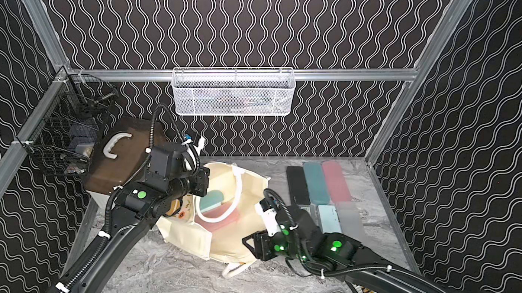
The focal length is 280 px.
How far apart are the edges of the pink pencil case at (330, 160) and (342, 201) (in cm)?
20.4
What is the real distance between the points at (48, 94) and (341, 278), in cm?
94.6
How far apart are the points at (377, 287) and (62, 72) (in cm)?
106.5
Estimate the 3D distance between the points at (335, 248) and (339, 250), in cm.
0.7
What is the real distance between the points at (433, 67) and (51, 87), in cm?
122.8
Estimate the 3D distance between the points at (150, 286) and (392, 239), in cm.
84.6
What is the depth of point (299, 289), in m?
0.874
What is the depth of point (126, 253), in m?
0.483
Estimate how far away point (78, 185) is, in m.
1.016
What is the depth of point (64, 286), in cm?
41.5
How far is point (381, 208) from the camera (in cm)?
106.9
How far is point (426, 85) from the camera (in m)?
0.936
